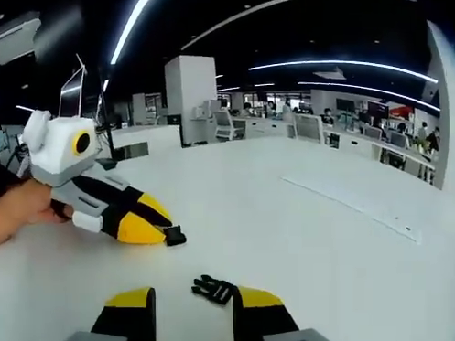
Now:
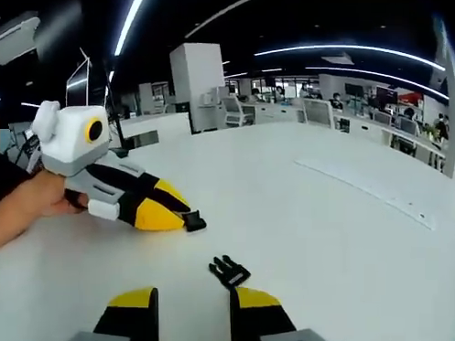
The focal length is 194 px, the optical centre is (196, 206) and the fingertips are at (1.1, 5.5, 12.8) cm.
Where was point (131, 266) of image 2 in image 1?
[114, 277]
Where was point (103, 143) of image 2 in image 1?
[90, 155]
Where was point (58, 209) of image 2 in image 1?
[44, 217]
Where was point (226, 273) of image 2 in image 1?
[211, 291]
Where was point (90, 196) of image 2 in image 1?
[75, 207]
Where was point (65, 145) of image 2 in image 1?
[53, 156]
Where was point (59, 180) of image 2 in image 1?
[45, 190]
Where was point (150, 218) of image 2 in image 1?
[132, 232]
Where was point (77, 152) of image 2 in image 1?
[64, 163]
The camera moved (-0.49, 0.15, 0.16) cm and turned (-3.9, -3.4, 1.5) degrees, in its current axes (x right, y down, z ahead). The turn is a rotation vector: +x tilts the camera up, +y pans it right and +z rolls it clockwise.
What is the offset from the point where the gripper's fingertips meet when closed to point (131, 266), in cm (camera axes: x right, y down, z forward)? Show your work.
Same point in image 1: (114, 277)
Lens distortion: too large to triangulate
Depth ≈ 16.5 cm
Right of the camera ≈ -6.0 cm
Down from the camera ≈ 5.5 cm
From the fingertips = (right, down, depth) − fingertips = (-6.0, 5.5, 16.5) − (1.1, 5.5, 12.8) = (-7.1, 0.0, 3.7) cm
Would closing now pinch that exact spot? no
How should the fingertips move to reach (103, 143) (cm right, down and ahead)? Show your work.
Same point in image 1: (90, 155)
Lens distortion: too large to triangulate
Depth ≈ 18.2 cm
Right of the camera ≈ -9.9 cm
Down from the camera ≈ -6.8 cm
From the fingertips = (right, down, depth) − fingertips = (-9.9, -6.8, 18.2) − (1.1, 5.5, 12.8) = (-11.0, -12.3, 5.4) cm
Would closing now pinch that exact spot? no
